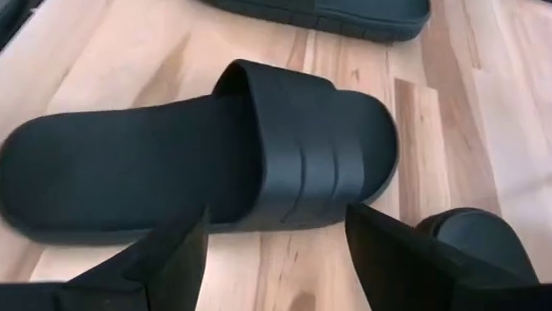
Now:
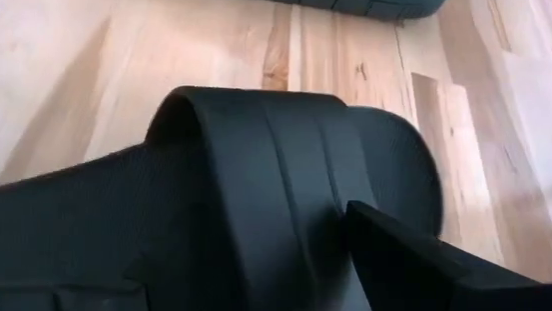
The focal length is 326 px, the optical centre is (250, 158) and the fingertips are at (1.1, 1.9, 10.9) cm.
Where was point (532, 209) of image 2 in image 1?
[481, 177]
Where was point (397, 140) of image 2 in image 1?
[371, 112]
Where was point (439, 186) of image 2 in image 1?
[397, 142]
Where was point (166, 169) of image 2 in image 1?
[223, 108]
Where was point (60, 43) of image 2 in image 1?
[160, 45]
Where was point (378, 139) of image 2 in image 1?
[359, 111]
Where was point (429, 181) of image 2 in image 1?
[391, 139]
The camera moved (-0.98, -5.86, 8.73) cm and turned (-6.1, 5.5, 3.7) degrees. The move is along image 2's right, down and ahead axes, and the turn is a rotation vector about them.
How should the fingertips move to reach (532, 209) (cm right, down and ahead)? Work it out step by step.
Match in image 1: (481, 177)
Lens distortion: small
With the camera's turn undone = (481, 177) rotated by (6.1, -5.5, -3.7) degrees = (437, 129)
Shift in x = 437 - 532 = -95 px
Pixels from centre = 437 - 250 = 187 px
Depth = (focal length · move right - pixels from centre · move ahead) / shift = (326 · (-0.98) - 187 · 8.73) / (-95) = (-319.48 - 1632.51) / (-95) = -1951.99 / (-95) = 20.5 cm
Right of the camera ≈ 18.0 cm
Down from the camera ≈ 3.2 cm
Offset = (right, down, depth) - fingertips = (18.0, 3.2, 20.5) - (1.1, 1.9, 10.9) = (16.9, 1.3, 9.6) cm
Would the fingertips close on that exact spot? no
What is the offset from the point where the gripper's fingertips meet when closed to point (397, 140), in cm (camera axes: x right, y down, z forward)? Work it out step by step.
Match in image 1: (371, 112)
Lens distortion: small
With the camera's turn undone = (371, 112) rotated by (6.1, -5.5, -3.7) degrees = (334, 71)
Shift in y = 71 - 140 = -69 px
Pixels from centre = 71 - 158 = -87 px
Depth = (focal length · move down - pixels from centre · move ahead) / shift = (326 · (-5.86) - (-87) · 8.73) / (-69) = (-1910.36 - (-759.51)) / (-69) = -1150.85 / (-69) = 16.7 cm
Right of the camera = (x - centre x) · depth / focal length = (397 - 250) · 16.7 / 326 = 7.5 cm
Down from the camera = (y - centre y) · depth / focal length = (140 - 158) · 16.7 / 326 = -0.9 cm
Offset = (right, down, depth) - fingertips = (7.5, -0.9, 16.7) - (1.1, 1.9, 10.9) = (6.4, -2.8, 5.8) cm
Would the fingertips close on that exact spot? no
